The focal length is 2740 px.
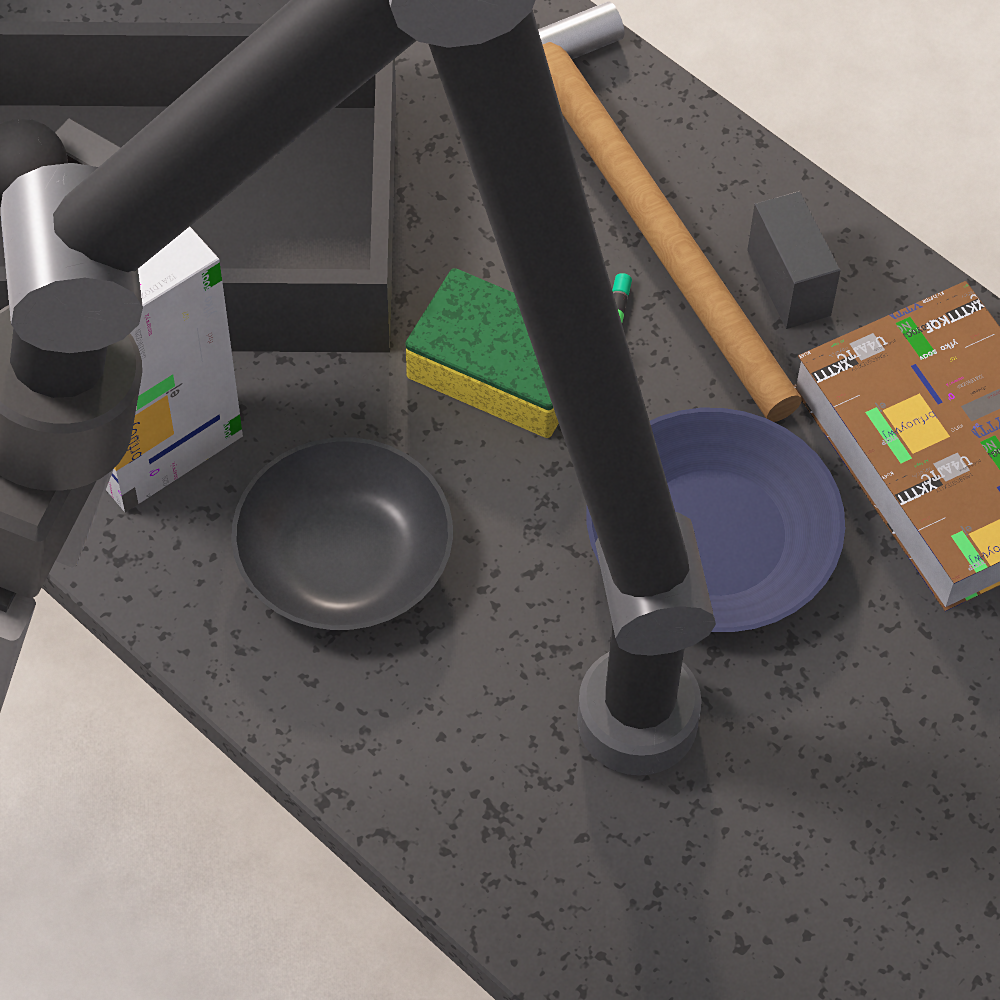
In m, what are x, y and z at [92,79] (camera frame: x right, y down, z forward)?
(-0.264, -0.272, 1.772)

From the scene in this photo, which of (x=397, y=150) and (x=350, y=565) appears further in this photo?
(x=397, y=150)

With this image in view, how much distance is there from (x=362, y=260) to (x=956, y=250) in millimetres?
973

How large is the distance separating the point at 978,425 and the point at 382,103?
419 mm

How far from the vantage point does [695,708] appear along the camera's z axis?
1.55 metres

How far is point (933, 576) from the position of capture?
161.6 centimetres

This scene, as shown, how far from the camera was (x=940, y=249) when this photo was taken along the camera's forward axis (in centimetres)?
255.9

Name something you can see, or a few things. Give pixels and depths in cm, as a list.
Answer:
- plate (750,511): 164.7 cm
- bowl (342,533): 163.6 cm

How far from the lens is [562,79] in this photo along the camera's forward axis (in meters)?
1.78

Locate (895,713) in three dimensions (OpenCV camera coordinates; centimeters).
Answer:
(22.9, 12.4, 158.5)

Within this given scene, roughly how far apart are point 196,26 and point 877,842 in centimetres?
66.8

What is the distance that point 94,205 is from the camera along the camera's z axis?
1079 mm

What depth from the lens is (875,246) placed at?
1.75 metres

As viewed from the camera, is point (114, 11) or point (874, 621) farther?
point (114, 11)

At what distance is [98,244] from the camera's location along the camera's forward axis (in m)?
1.08

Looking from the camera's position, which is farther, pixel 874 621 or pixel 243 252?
pixel 243 252

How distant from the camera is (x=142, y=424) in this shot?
158.4 cm

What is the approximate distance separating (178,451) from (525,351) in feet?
0.71
